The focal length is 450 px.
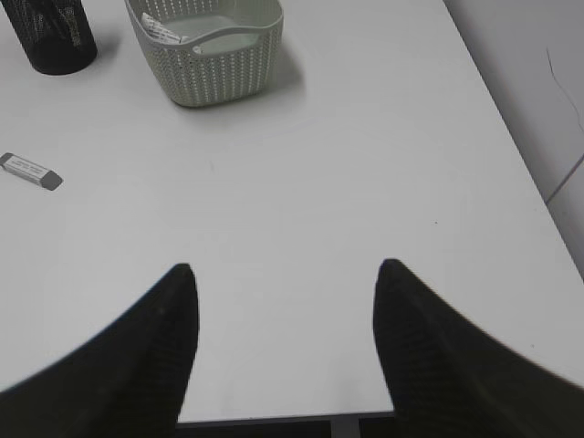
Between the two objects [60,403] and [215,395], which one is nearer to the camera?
[60,403]

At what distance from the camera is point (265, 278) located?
371 millimetres

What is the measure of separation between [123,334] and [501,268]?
367 mm

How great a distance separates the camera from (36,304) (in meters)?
0.353

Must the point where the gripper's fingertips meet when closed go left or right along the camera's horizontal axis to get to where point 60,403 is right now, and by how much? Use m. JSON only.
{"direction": "left", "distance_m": 0.031}

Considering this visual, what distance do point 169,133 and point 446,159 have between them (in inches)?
11.36

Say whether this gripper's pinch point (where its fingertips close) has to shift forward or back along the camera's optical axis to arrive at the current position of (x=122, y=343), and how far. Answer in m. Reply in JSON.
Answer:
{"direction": "back", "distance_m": 0.041}

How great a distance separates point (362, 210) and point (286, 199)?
0.072 metres

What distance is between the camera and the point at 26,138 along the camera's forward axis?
462 mm

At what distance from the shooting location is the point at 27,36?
49.4cm

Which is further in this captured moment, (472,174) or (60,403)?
(472,174)

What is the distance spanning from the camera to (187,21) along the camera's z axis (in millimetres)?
594

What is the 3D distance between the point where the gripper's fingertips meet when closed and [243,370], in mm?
230

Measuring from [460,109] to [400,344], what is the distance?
1.496 ft

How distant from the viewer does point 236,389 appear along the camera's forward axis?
1.045 ft

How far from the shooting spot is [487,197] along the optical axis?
0.430 m

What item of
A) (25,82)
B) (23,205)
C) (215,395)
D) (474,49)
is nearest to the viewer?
(215,395)

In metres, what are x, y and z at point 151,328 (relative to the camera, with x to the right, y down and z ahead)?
(-0.027, 0.024, 0.085)

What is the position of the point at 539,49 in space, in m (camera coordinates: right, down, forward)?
(0.245, -0.152, 0.452)

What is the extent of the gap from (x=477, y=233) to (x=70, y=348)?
0.347 meters

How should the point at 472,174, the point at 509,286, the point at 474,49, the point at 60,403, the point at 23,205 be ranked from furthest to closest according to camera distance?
the point at 474,49
the point at 472,174
the point at 23,205
the point at 509,286
the point at 60,403

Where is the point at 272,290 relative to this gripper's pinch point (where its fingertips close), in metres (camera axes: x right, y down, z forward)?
(-0.017, 0.047, 0.243)

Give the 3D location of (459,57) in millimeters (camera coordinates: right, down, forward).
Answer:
(205, -179, 561)

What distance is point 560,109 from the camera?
1.394 ft

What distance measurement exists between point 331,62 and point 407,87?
0.320ft

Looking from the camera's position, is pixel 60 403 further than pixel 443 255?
No

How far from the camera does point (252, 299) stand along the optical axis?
0.360 metres
